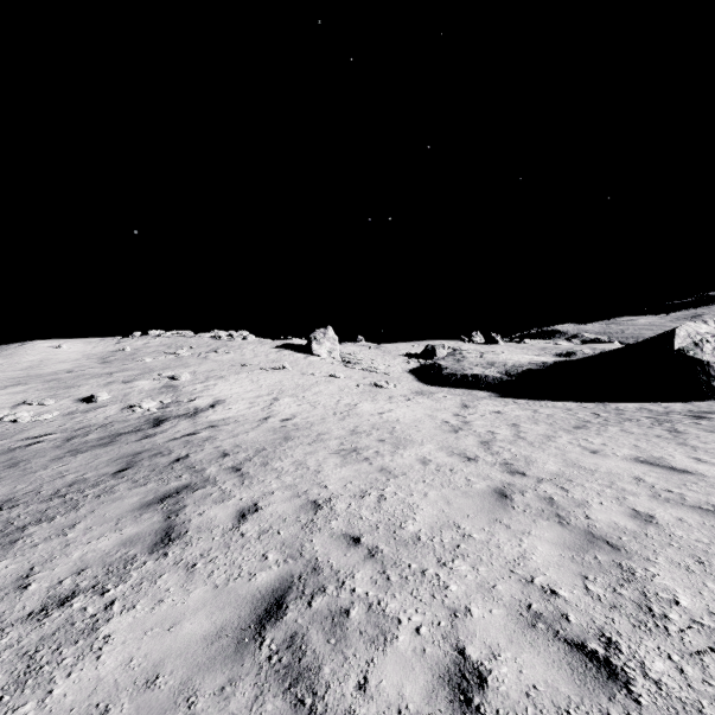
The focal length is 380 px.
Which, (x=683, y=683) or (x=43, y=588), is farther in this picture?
(x=43, y=588)

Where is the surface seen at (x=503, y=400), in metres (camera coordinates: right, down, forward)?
(9.05, 2.68, 23.34)

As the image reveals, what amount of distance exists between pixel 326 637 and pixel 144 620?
1.87 m

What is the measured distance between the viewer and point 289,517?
582 cm

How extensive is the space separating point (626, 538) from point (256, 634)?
4.51m

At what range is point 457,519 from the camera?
5511 millimetres

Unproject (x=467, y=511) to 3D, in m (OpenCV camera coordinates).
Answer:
(1.69, 2.35, 5.79)

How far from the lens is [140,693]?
9.94 feet

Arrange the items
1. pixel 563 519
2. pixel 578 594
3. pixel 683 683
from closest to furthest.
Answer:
pixel 683 683
pixel 578 594
pixel 563 519

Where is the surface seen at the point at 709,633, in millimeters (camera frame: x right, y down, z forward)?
(2951, 2318, 3164)

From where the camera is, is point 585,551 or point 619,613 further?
point 585,551

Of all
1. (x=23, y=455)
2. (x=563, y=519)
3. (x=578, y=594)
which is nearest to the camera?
(x=578, y=594)

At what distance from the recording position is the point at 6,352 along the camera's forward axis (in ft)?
115

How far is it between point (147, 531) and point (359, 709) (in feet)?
14.1

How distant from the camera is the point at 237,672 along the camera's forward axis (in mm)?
3138

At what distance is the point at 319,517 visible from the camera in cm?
574

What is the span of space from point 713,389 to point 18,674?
31.4 m

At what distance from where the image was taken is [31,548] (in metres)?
5.46

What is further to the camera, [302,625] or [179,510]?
[179,510]

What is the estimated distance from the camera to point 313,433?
39.2 feet

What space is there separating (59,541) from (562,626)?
6.48 meters

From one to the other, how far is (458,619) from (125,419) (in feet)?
53.7

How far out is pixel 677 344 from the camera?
2348 centimetres
